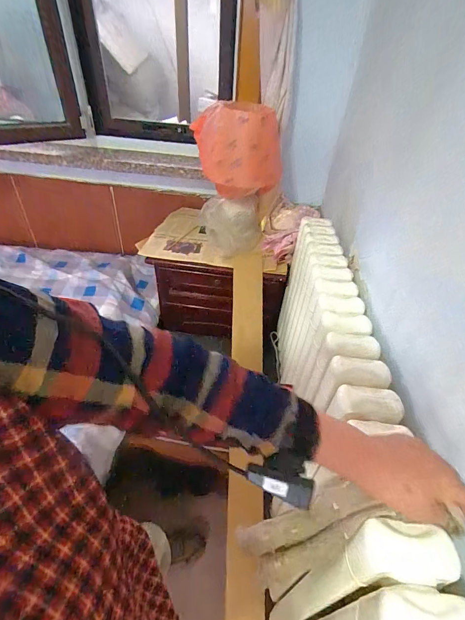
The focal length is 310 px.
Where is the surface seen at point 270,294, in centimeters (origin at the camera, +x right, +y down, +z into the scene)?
(13.6, -5.4, 111.0)

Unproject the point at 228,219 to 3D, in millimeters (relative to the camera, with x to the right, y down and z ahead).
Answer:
(-13, -343, 1185)

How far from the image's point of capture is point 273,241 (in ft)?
3.499

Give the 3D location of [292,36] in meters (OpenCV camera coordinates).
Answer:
(0.225, -1.025, 1.169)

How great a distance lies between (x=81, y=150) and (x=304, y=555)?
4.538 feet

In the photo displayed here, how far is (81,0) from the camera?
0.941 m

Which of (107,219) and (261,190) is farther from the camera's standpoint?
(107,219)

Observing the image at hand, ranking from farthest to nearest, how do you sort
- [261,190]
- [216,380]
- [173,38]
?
1. [173,38]
2. [261,190]
3. [216,380]

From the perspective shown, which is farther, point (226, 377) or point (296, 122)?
point (296, 122)

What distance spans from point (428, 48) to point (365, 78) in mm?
212

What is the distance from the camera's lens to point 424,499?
0.300m

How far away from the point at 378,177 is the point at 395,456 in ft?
3.071

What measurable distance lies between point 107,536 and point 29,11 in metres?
1.622

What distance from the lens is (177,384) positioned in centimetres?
29.8

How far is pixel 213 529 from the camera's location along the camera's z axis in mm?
1067

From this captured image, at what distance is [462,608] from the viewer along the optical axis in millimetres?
289

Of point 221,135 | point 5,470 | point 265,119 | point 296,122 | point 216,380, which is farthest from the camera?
point 296,122

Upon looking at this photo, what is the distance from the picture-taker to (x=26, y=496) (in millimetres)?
189

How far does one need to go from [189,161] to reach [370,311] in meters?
0.970

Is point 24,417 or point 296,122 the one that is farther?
point 296,122

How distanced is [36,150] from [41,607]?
1.365m

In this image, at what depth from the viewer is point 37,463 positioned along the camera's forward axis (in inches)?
7.81

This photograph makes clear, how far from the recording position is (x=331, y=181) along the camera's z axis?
1.411m
